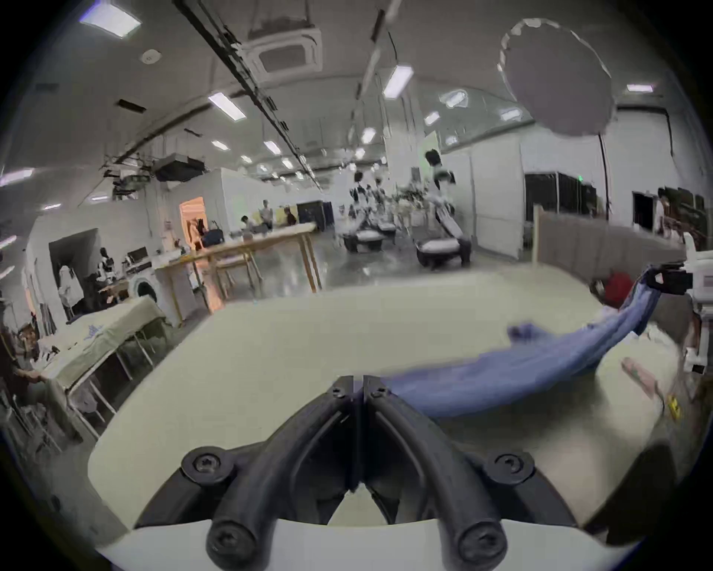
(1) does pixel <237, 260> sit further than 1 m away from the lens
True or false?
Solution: true
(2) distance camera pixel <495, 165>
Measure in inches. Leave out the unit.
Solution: 88.2
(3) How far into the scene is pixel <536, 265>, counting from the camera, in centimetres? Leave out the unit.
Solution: 100.5
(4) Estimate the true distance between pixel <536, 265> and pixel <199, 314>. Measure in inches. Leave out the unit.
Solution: 130.7
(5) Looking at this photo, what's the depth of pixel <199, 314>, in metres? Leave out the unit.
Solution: 2.137
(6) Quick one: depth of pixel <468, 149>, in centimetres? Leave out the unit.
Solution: 263.9
